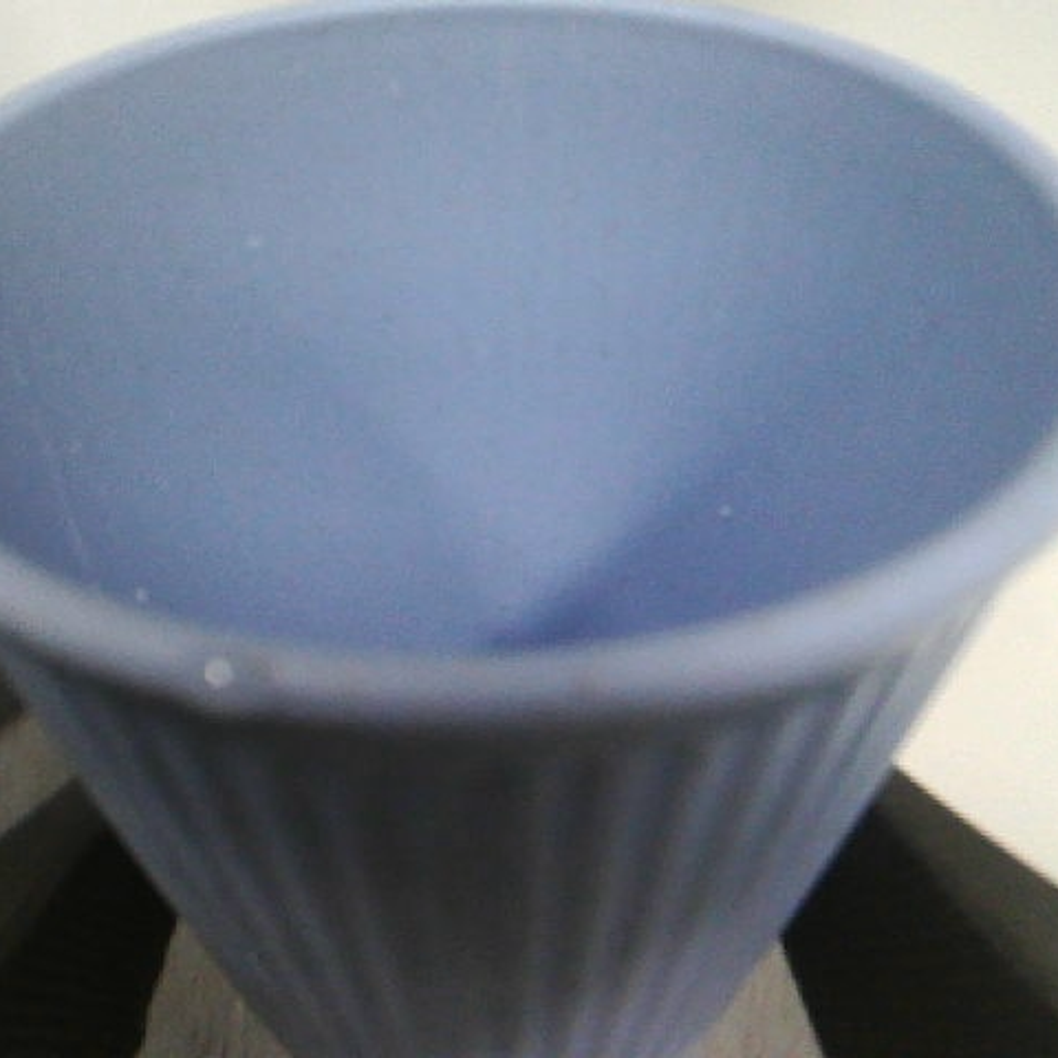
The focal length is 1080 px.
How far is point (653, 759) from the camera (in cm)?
5.4
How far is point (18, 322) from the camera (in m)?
0.092
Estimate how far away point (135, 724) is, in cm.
5.6
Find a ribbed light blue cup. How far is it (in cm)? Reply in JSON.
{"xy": [479, 446], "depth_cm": 13.7}
